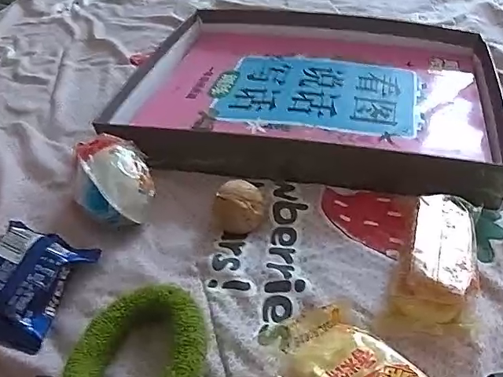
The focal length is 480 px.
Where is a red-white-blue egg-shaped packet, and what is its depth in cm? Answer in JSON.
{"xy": [115, 181], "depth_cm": 28.0}
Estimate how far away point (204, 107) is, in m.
0.395
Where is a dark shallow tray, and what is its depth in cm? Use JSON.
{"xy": [320, 159], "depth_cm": 31.4}
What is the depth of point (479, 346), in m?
0.216
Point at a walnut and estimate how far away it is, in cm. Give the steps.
Location: (239, 206)
Endpoints: (239, 180), (239, 237)
Span in pixels = 237 - 180 = 57 px
True span ≈ 3.5 cm
Distance = focal length · true span / span in pixels = 480 · 3.5 / 57 = 29.5 cm
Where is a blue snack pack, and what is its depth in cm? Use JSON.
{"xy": [24, 283], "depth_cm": 24.0}
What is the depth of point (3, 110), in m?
0.419
